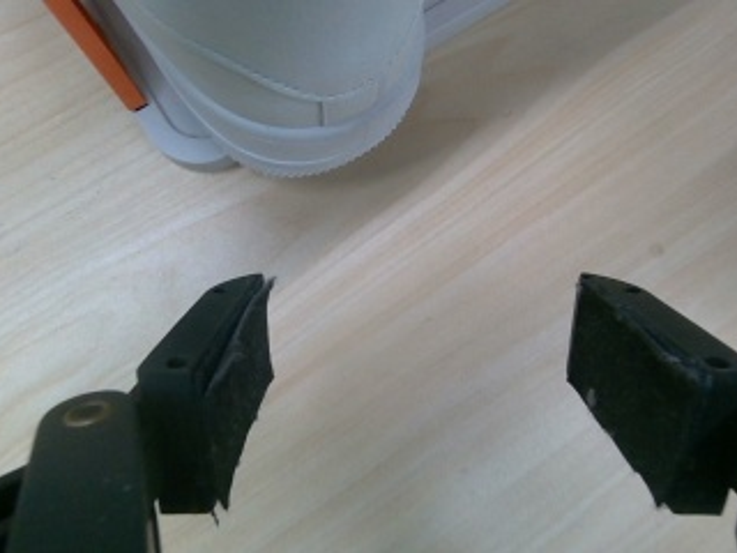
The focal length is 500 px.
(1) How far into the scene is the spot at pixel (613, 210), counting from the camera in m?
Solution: 0.205 m
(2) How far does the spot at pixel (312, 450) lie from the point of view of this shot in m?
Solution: 0.193 m
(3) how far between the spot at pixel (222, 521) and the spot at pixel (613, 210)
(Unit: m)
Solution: 0.199 m
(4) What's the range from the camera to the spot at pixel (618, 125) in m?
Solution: 0.207 m
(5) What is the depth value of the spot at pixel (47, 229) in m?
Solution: 0.188 m
